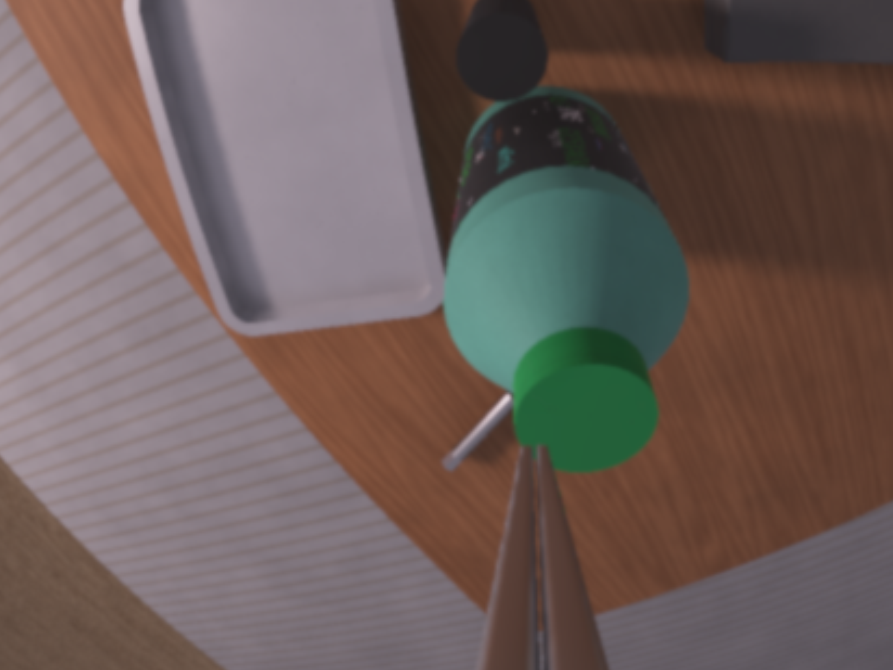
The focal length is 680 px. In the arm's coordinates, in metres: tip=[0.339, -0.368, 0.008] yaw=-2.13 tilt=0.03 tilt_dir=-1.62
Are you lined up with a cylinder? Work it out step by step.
Cylinder: at (501, 46)
Where the gripper would land: (531, 416)
Error right in the picture ≈ -0.003 m
Error up in the picture ≈ 0.059 m
Picture right, in the arm's axes = (cos(yaw), sin(yaw)) = (cos(-2.13), sin(-2.13)) = (-0.531, -0.848)
Picture up, in the arm's axes = (-sin(yaw), cos(yaw)) = (0.848, -0.531)
Move = error right × picture right + error up × picture up = -0.003 × (-0.531, -0.848) + 0.059 × (0.848, -0.531) = (0.052, -0.029) m
Goal = tip + move = (0.339, -0.368) + (0.052, -0.029) = (0.391, -0.397) m
Distance to move = √(0.052² + (-0.029)²) = 0.060 m
Lined up (within 0.02 m)? 0.060 ≥ 0.02, so no
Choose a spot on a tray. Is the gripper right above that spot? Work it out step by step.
Tray: at (293, 126)
Where the gripper would land: (531, 416)
Error right in the picture ≈ -0.088 m
Error up in the picture ≈ 0.020 m
Picture right, in the arm's axes = (cos(yaw), sin(yaw)) = (cos(-2.13), sin(-2.13)) = (-0.531, -0.848)
Picture up, in the arm's axes = (-sin(yaw), cos(yaw)) = (0.848, -0.531)
Move = error right × picture right + error up × picture up = -0.088 × (-0.531, -0.848) + 0.020 × (0.848, -0.531) = (0.064, 0.064) m
Goal = tip + move = (0.339, -0.368) + (0.064, 0.064) = (0.403, -0.304) m
Distance to move = √(0.064² + 0.064²) = 0.091 m
Lined up (within 0.02 m)? 0.091 ≥ 0.02, so no
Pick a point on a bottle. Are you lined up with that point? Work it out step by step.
Bottle: at (564, 276)
Where the gripper would land: (531, 416)
Error right in the picture ≈ 0.008 m
Error up in the picture ≈ 0.017 m
Picture right, in the arm's axes = (cos(yaw), sin(yaw)) = (cos(-2.13), sin(-2.13)) = (-0.531, -0.848)
Picture up, in the arm's axes = (-sin(yaw), cos(yaw)) = (0.848, -0.531)
Move = error right × picture right + error up × picture up = 0.008 × (-0.531, -0.848) + 0.017 × (0.848, -0.531) = (0.010, -0.016) m
Goal = tip + move = (0.339, -0.368) + (0.010, -0.016) = (0.349, -0.384) m
Distance to move = √(0.010² + (-0.016)²) = 0.019 m
Lined up (within 0.02 m)? 0.019 < 0.02, so yes
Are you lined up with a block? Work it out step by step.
Block: at (833, 9)
Where the gripper would land: (531, 416)
Error right in the picture ≈ 0.113 m
Error up in the picture ≈ 0.067 m
Picture right, in the arm's axes = (cos(yaw), sin(yaw)) = (cos(-2.13), sin(-2.13)) = (-0.531, -0.848)
Picture up, in the arm's axes = (-sin(yaw), cos(yaw)) = (0.848, -0.531)
Move = error right × picture right + error up × picture up = 0.113 × (-0.531, -0.848) + 0.067 × (0.848, -0.531) = (-0.003, -0.131) m
Goal = tip + move = (0.339, -0.368) + (-0.003, -0.131) = (0.336, -0.499) m
Distance to move = √((-0.003)² + (-0.131)²) = 0.131 m
Lined up (within 0.02 m)? 0.131 ≥ 0.02, so no
